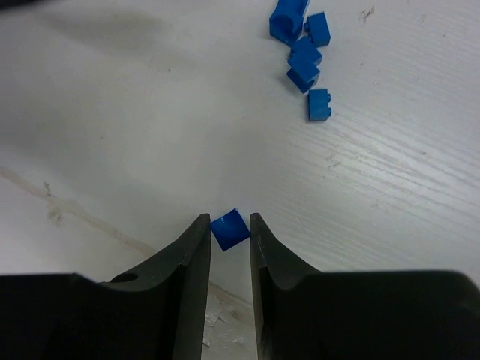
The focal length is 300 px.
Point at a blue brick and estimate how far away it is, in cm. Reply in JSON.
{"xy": [316, 25], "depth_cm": 16.1}
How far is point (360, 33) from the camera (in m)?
0.165
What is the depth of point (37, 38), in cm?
18.9
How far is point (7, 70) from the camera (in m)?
0.190
